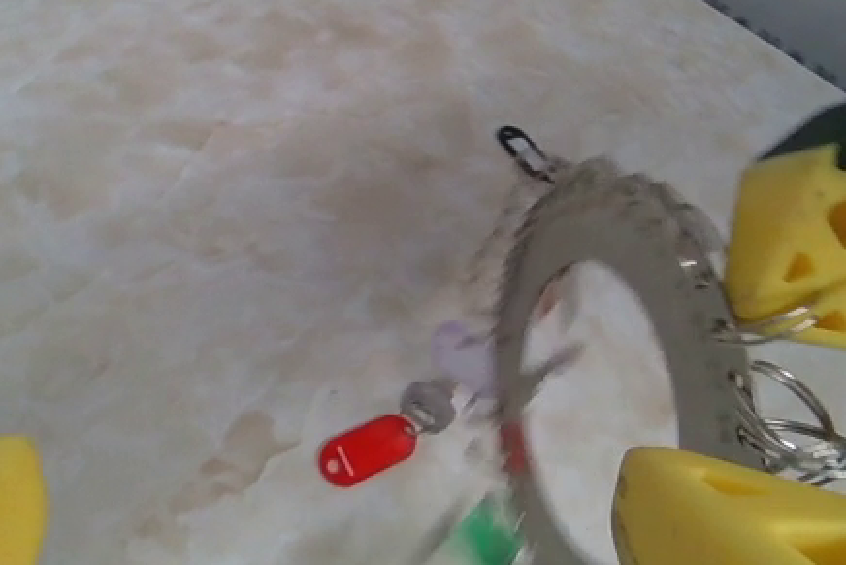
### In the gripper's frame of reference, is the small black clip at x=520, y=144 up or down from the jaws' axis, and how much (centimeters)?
11.6 cm down

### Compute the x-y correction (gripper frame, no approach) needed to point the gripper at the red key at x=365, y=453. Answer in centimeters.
1.6 cm right, 18.0 cm down

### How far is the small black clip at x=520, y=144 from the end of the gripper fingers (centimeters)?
44.0 cm

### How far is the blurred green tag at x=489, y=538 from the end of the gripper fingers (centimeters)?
27.3 cm

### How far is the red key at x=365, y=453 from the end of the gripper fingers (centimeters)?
26.2 cm

